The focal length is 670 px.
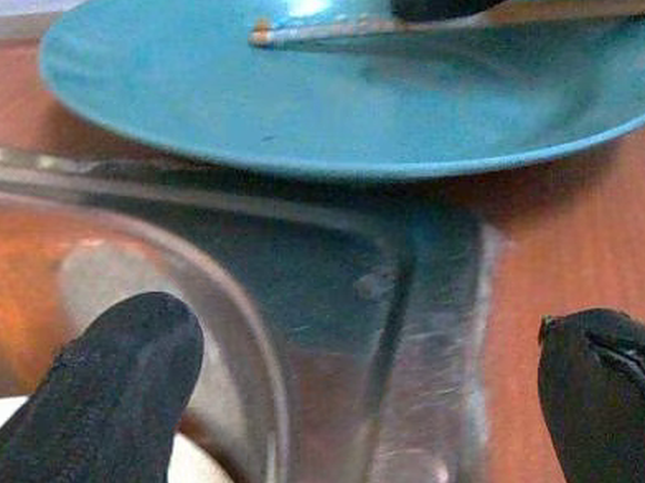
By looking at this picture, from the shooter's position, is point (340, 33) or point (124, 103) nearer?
point (124, 103)

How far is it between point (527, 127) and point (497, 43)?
63 millimetres

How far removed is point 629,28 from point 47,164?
226mm

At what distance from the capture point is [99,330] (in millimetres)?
84

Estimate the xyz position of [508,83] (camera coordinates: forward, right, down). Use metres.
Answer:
(0.271, 0.074, -0.063)

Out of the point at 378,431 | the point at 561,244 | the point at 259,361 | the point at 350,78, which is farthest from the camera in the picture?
the point at 350,78

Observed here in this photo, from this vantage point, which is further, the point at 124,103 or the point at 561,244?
the point at 124,103

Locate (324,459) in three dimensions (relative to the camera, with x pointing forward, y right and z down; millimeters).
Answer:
(137, 0, 45)

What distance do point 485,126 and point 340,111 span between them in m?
0.054

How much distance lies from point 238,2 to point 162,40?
0.170ft

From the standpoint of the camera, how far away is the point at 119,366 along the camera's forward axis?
2.96 inches

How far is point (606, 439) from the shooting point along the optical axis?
8.0cm

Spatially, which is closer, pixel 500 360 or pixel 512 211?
pixel 500 360

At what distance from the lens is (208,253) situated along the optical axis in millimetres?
197

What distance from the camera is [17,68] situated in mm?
333

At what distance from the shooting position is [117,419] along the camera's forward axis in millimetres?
68

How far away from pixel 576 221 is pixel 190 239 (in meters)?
0.121

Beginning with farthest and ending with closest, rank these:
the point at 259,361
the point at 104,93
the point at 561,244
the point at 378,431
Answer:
1. the point at 104,93
2. the point at 561,244
3. the point at 259,361
4. the point at 378,431

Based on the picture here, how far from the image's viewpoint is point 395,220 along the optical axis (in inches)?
8.05

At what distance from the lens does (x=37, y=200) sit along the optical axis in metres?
0.225

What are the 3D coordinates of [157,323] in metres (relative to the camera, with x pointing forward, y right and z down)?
(0.090, -0.022, 0.011)

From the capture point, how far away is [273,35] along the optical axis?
1.017 ft

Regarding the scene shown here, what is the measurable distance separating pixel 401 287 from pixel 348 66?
141mm
